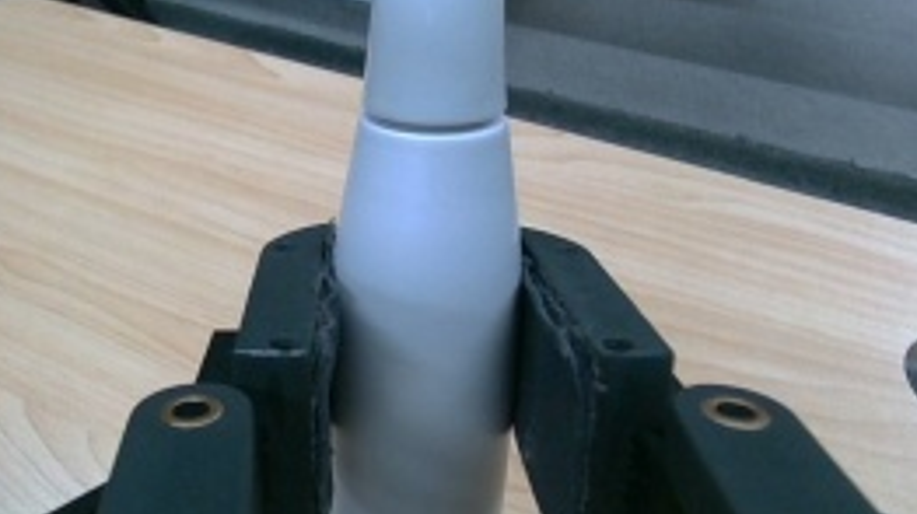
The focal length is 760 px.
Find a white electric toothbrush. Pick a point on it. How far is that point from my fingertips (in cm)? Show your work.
Where the fingertips would meet: pixel (415, 285), depth ≈ 11.2 cm
White electric toothbrush: pixel (425, 229), depth ≈ 8.4 cm
Forward = object depth − fingertip depth = 8.4 − 11.2 = -2.8 cm
Right of the fingertips ≈ -0.1 cm
Down from the fingertips ≈ -0.8 cm
Straight-line distance = √(forward² + right² + down²) = √((-2.8)² + (-0.1)² + (-0.8)²) = 2.9 cm
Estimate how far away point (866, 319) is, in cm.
30.0
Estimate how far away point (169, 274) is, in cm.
32.3
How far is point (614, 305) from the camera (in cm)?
8.2
